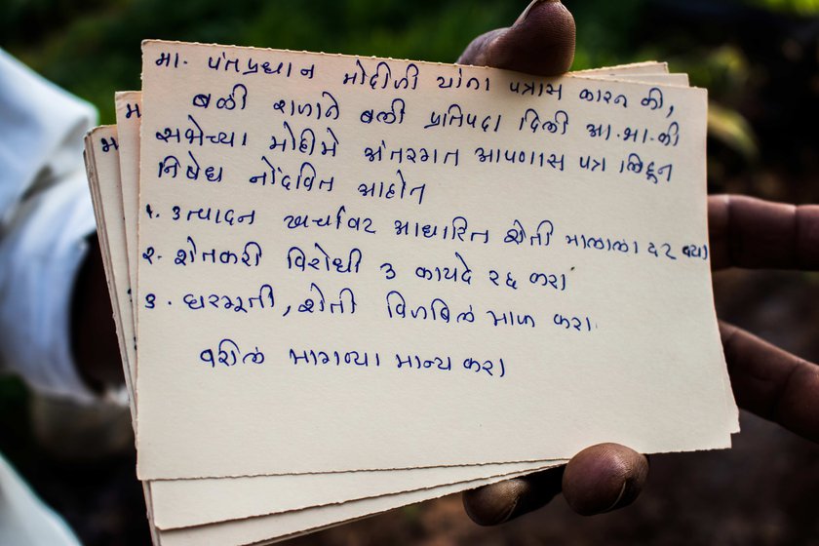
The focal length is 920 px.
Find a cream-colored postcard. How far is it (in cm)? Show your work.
Position in the image: (414, 266)
Edges: (141, 252), (707, 281)
Apparent size = √((707 − 141)² + (281 − 252)²) = 567 px
Actual size ≈ 13.9 cm
Distance = focal length × actual size ÷ apparent size = 920 × 13.9 ÷ 567 = 22.6 cm
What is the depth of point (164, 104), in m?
0.216
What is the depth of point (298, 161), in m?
0.222
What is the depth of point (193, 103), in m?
0.218
